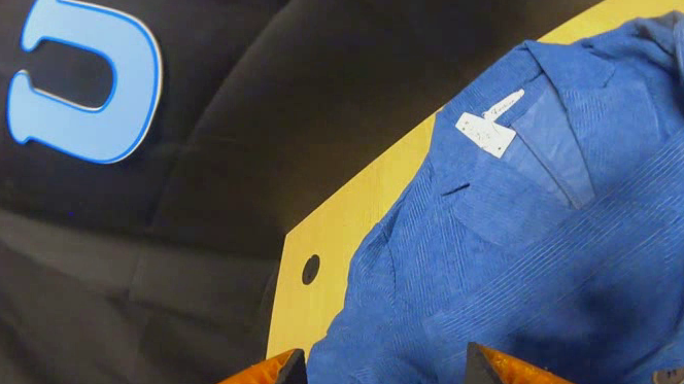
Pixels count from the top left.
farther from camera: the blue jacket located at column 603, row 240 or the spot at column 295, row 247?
the spot at column 295, row 247
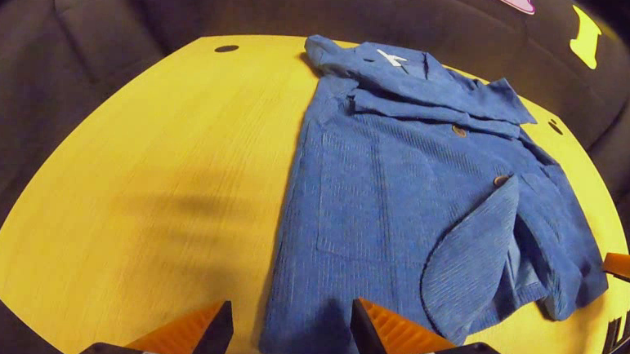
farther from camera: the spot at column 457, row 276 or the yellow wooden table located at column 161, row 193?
the yellow wooden table located at column 161, row 193
